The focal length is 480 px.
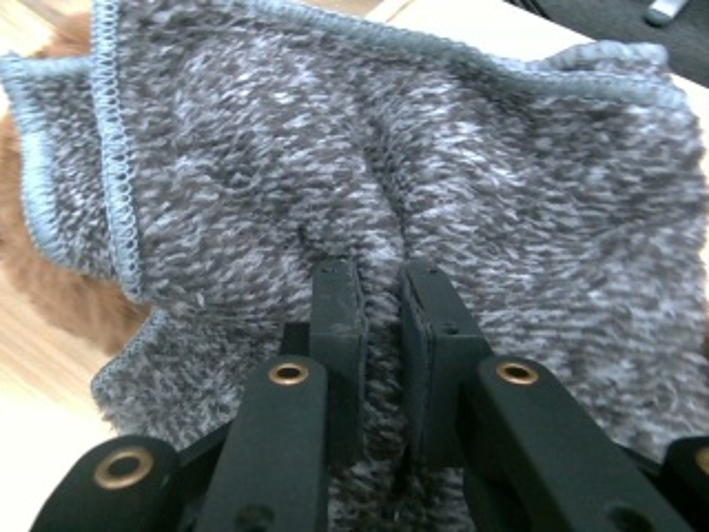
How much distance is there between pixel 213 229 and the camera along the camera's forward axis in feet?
0.384

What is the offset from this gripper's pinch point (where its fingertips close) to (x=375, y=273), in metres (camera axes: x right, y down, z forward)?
(0.001, -0.005, 0.005)

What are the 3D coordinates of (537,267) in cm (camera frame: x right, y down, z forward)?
(4.8, 0.0, 12.8)

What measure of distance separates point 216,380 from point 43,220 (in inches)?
2.59

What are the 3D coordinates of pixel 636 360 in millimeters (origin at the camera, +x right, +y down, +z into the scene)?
(66, 22, 115)

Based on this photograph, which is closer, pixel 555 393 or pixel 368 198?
pixel 555 393

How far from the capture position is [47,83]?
0.461ft

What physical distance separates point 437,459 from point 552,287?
0.059m

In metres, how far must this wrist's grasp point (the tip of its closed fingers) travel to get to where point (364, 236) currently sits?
0.016

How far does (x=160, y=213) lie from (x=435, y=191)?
0.229 ft

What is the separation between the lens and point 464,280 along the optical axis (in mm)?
123

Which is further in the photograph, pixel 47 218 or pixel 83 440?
pixel 83 440

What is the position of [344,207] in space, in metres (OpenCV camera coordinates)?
(-0.003, -0.015, 0.121)

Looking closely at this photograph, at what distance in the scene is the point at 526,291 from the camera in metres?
0.124

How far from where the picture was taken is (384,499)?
98mm

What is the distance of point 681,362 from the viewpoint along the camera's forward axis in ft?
0.378

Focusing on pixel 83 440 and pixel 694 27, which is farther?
pixel 694 27

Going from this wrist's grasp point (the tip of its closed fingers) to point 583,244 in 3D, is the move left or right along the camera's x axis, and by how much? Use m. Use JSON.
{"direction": "right", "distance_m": 0.057}

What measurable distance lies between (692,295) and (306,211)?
0.317ft

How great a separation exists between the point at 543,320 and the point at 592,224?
0.032m

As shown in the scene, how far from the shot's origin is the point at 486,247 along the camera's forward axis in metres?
0.128

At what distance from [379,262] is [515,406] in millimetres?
57

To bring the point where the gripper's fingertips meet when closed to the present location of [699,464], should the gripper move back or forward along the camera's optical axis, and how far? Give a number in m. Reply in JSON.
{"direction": "back", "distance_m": 0.051}

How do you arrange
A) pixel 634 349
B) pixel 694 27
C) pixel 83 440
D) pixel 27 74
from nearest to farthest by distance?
pixel 634 349
pixel 27 74
pixel 83 440
pixel 694 27

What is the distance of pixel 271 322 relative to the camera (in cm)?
11.5

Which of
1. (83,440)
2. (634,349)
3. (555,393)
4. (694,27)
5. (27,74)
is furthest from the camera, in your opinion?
(694,27)

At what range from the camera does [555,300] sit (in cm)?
12.2
